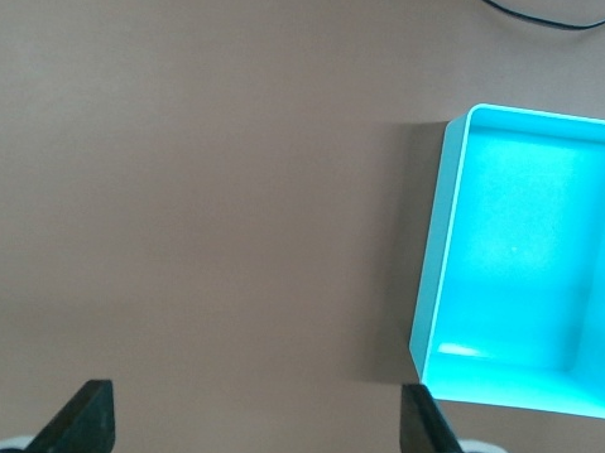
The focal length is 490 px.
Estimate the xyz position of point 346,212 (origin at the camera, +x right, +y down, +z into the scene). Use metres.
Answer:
(0.055, -0.017, 0.610)

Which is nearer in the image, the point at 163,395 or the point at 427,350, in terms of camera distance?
the point at 427,350

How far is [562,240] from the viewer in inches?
24.38

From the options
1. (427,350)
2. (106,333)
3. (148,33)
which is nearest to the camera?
(427,350)

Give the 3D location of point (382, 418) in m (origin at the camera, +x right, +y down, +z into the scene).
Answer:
(0.105, 0.254, 0.652)

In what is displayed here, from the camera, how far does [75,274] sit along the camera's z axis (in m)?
0.614

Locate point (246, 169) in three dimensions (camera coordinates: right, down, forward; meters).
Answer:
(-0.068, -0.070, 0.600)

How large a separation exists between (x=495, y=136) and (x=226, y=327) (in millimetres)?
412

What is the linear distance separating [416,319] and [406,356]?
0.056 meters

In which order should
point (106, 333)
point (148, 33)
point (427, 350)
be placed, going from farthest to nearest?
point (106, 333)
point (148, 33)
point (427, 350)

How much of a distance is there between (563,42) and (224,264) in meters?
0.495

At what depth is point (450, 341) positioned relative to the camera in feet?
2.081

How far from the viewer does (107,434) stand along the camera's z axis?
0.145 meters

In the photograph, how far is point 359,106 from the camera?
591 mm

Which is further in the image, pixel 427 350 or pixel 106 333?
pixel 106 333

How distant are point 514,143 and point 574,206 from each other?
0.111 metres

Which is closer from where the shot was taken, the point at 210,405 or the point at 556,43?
the point at 556,43

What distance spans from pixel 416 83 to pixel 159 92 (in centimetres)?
31.0

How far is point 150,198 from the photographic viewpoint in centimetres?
60.2

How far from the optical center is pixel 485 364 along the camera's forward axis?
0.633m

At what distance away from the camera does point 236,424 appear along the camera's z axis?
64.9cm

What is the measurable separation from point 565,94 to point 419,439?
1.941ft

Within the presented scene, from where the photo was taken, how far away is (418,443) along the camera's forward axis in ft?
0.420
